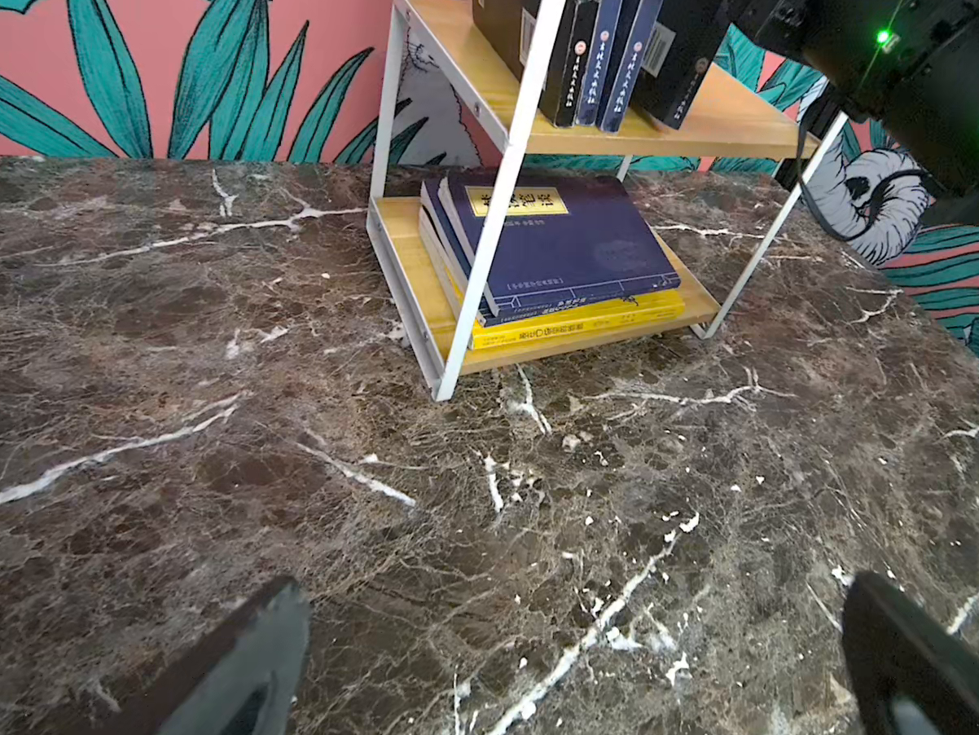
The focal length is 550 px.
- Give the horizontal offset in the image from the fingertips to the navy book near x=577, y=242. [cm]
- right: 1.3 cm
- How far is the fingertip position from the yellow book near x=615, y=314 in cm?
- 37.6 cm
- What is the current distance between the fingertips and the yellow label near x=533, y=201 in cm?
- 40.6 cm
- remaining TCP advance to the navy book near x=577, y=242 in cm?
- 37.6 cm
